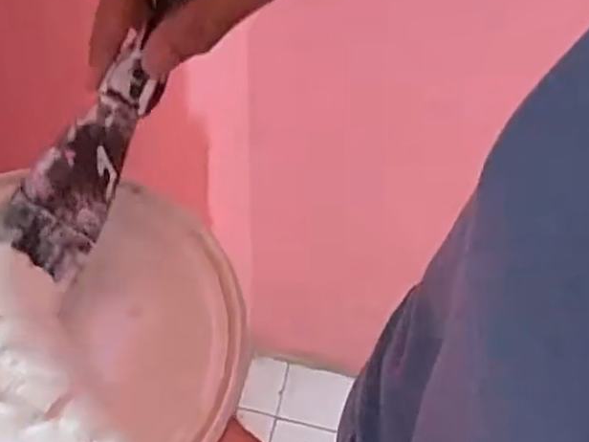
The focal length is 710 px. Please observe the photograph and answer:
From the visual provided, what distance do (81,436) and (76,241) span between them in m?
0.085

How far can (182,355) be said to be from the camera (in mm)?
308

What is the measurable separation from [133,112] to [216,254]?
7.6cm

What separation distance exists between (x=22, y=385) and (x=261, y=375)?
6.299 feet

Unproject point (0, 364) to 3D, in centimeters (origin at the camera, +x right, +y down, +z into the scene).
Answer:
(-13.3, 6.5, 30.0)

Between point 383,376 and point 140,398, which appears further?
point 383,376

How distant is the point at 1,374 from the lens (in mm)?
299

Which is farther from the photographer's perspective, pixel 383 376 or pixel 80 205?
pixel 383 376

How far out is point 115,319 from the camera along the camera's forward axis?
1.027 ft

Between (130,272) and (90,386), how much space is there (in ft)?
0.186

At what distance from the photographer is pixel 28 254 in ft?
0.990

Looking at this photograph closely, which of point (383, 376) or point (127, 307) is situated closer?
point (127, 307)

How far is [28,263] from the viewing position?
30.2 cm

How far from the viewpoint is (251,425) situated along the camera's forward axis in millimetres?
2114

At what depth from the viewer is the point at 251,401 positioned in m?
2.132

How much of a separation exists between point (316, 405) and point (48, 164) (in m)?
1.933

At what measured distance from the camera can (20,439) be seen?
0.939 feet

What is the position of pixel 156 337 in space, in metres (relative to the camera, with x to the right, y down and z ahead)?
(-0.064, 0.053, 0.311)

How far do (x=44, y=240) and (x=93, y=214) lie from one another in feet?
0.080

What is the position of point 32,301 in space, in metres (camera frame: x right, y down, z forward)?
(-0.118, 0.036, 0.301)

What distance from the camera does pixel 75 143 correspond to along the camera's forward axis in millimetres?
302
